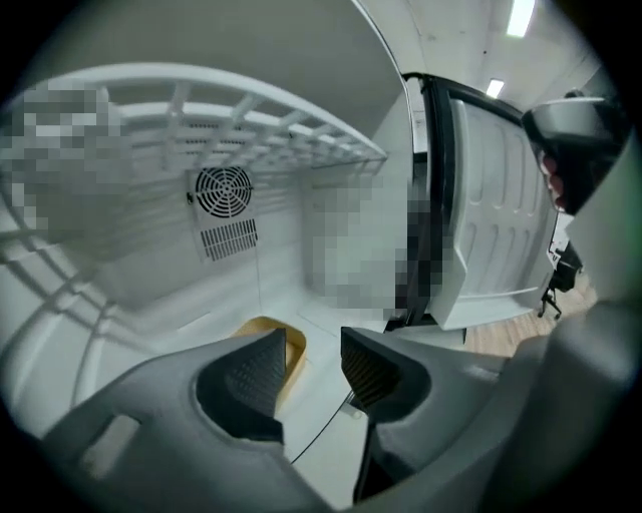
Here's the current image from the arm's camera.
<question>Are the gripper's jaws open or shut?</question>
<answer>The gripper's jaws are open, with a gap between them.</answer>
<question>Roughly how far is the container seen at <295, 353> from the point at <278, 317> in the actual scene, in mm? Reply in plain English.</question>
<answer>Estimated: 99 millimetres.</answer>
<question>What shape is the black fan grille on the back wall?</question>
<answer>The black fan grille is round.</answer>
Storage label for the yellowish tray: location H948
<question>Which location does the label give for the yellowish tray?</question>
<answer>The label gives location H948.</answer>
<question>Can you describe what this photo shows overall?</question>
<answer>A two-jawed gripper is reaching into the white interior of what looks like a small fridge, with a wire rack above and a yellowish tray-like item near the jaws. Beyond it on the right are a room with a wood-look floor and ceiling lights. Some patches of the picture are pixelated.</answer>
